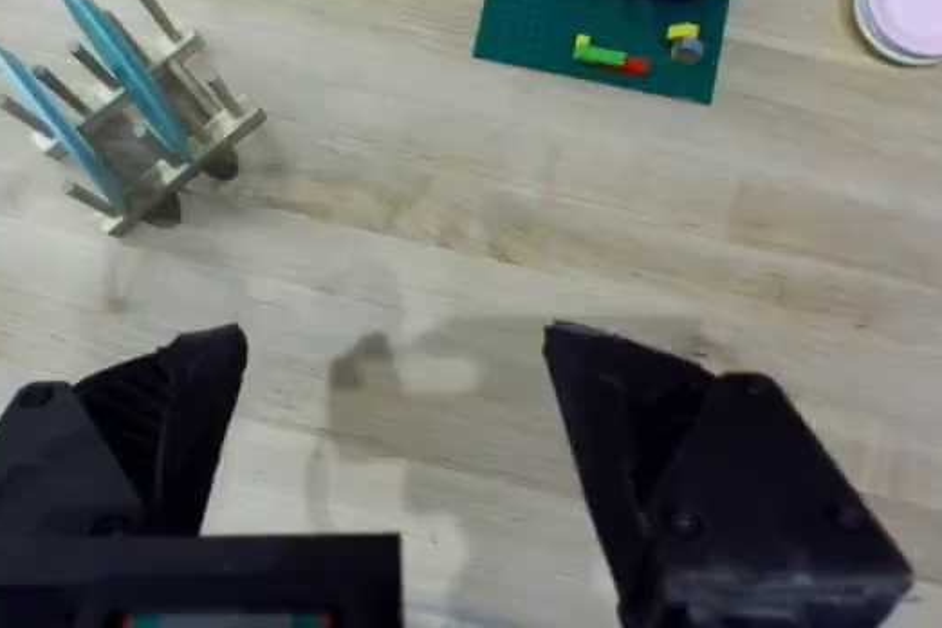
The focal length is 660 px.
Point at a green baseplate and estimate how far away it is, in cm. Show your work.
Pixel: (540, 11)
Endpoints: (484, 4), (720, 48)
Span in the image = √((720 - 484)² + (48 - 4)²) = 240 px
Actual span ≈ 16.0 cm
Depth = focal length × actual span / span in the image = 660 × 16.0 / 240 = 44.0 cm
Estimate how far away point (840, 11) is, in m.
0.445
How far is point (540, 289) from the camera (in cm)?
42.9
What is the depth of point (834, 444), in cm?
41.6
